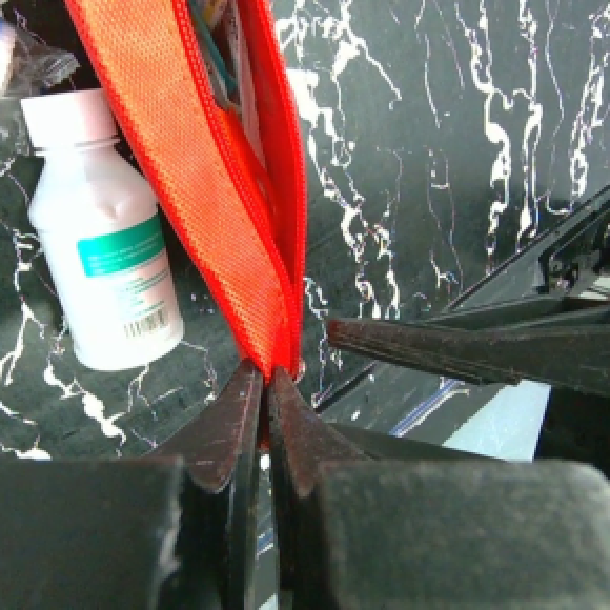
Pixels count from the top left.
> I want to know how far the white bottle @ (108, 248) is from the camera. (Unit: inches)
6.8 inches
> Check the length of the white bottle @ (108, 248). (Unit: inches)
3.9 inches
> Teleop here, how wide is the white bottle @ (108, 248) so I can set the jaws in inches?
1.6 inches
